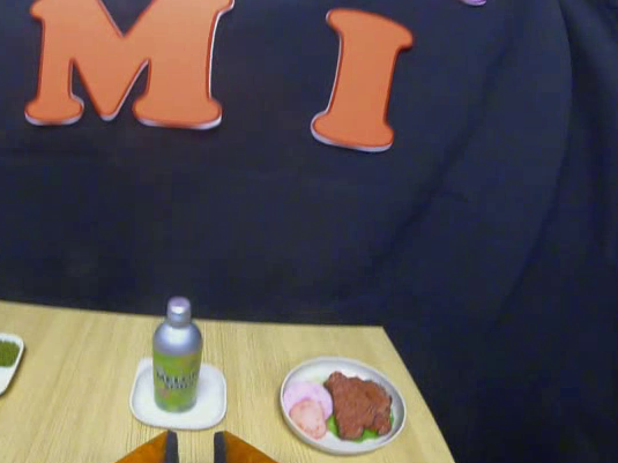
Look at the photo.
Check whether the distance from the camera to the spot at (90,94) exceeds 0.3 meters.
yes
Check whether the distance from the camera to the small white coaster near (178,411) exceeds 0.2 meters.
yes
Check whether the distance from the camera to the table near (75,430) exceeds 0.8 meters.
no
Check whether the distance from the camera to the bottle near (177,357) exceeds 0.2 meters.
yes
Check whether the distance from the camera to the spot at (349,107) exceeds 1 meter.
no
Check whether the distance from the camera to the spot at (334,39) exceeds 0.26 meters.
yes
